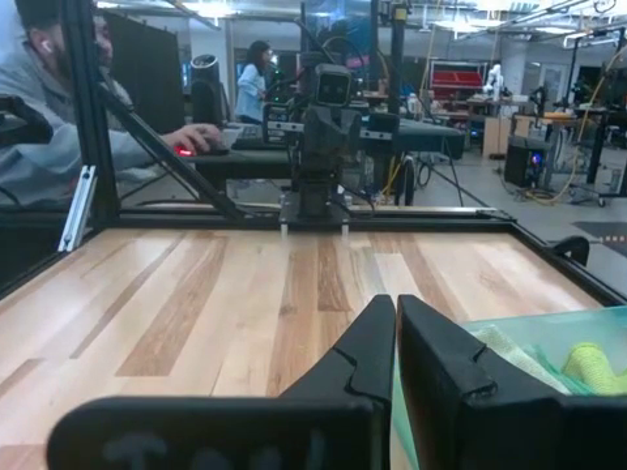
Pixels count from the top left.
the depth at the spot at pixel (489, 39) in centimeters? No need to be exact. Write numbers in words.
four hundred twenty-one centimetres
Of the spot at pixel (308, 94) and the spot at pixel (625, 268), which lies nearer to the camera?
the spot at pixel (308, 94)
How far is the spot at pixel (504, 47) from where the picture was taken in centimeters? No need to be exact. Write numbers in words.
four hundred nineteen centimetres
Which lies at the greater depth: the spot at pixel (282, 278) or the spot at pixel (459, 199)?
the spot at pixel (459, 199)
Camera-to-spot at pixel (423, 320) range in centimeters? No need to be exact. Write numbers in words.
nine centimetres
